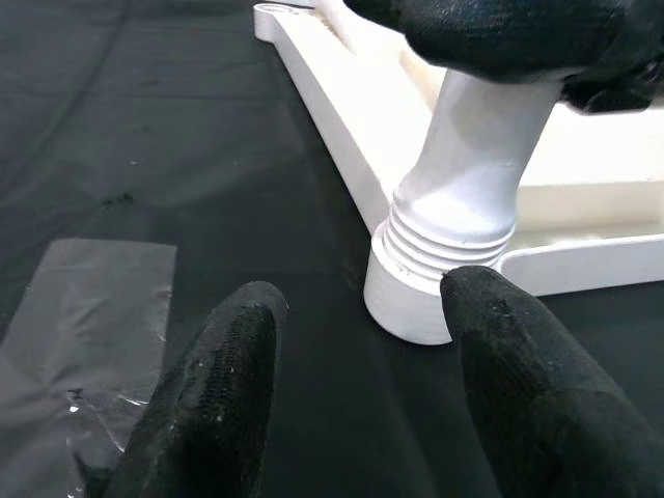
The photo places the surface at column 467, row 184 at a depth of one hundred fifty-two millimetres.
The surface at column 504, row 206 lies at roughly one hundred fifty-nine millimetres from the camera.
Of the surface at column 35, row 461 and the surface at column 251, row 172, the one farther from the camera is the surface at column 251, row 172.
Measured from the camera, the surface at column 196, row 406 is sixty-one millimetres away.
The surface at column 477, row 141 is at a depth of one hundred forty millimetres.
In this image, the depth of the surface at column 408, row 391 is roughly one hundred eighty-seven millimetres.
